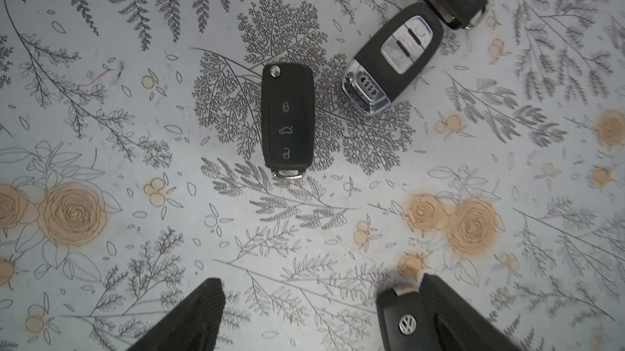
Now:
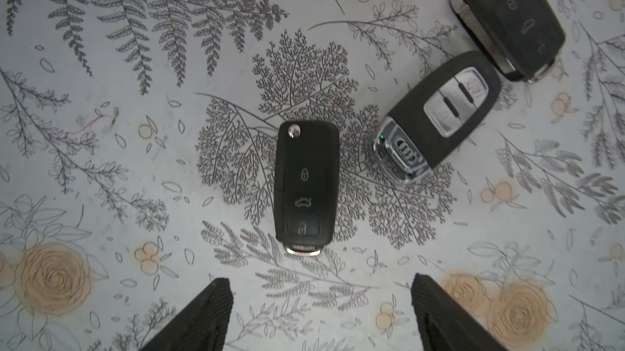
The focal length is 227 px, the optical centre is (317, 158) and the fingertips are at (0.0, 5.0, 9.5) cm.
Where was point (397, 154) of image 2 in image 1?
[362, 89]
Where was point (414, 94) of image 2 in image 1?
[373, 40]
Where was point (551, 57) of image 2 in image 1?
[481, 6]
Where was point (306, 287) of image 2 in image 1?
[294, 211]
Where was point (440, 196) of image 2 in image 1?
[401, 128]
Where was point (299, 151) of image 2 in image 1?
[280, 88]
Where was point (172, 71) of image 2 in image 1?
[168, 29]
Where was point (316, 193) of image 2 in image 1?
[295, 122]
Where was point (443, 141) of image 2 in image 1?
[398, 77]
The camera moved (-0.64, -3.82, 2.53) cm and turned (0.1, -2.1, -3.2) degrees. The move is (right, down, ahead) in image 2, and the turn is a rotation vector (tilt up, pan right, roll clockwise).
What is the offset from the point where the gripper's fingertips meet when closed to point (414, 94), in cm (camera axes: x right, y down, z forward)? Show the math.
Same point in image 1: (373, 40)
Lens distortion: small, but non-square pixels can throw off triangulation
Depth by eye ≈ 12.4 cm
Right of the camera ≈ 5.3 cm
Down from the camera ≈ -3.3 cm
From the fingertips = (right, down, depth) − fingertips = (5.3, -3.3, 12.4) − (0.0, 5.0, 9.5) = (5.3, -8.3, 2.9) cm
Between the fingers? no
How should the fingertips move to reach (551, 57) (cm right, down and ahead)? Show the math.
Same point in image 1: (481, 6)
Lens distortion: small
With the camera's turn undone = (481, 6) rotated by (-0.1, 2.1, 3.2) degrees = (502, 12)
Parallax in x = 502 − 551 = -49 px
Pixels from centre = 502 − 317 = 185 px
Depth = (focal length × move right − pixels from centre × move ahead) ÷ parallax = (227 × (-0.64) − 185 × 2.53) ÷ (-49) = (-145.28 − 468.05) ÷ (-49) = -613.33 ÷ (-49) = 12.5 cm
Right of the camera ≈ 12.9 cm
Down from the camera ≈ -5.3 cm
From the fingertips = (right, down, depth) − fingertips = (12.9, -5.3, 12.5) − (0.0, 5.0, 9.5) = (12.9, -10.3, 3.0) cm
Between the fingers? no
